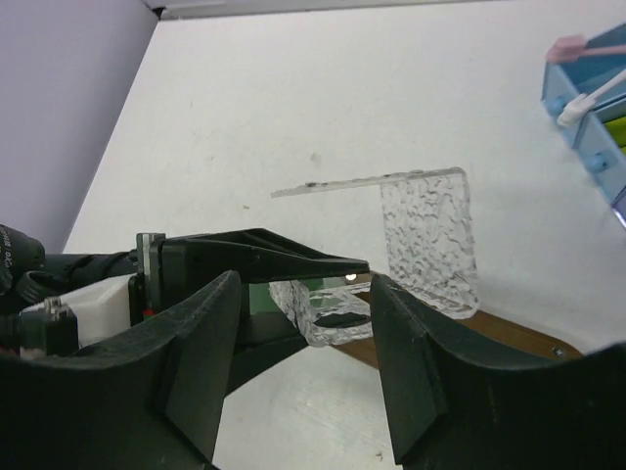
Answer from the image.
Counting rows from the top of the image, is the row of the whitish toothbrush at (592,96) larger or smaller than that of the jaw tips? Smaller.
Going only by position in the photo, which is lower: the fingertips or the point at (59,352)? The point at (59,352).
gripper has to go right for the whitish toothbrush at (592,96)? Yes.
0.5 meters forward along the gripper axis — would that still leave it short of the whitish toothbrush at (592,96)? No.
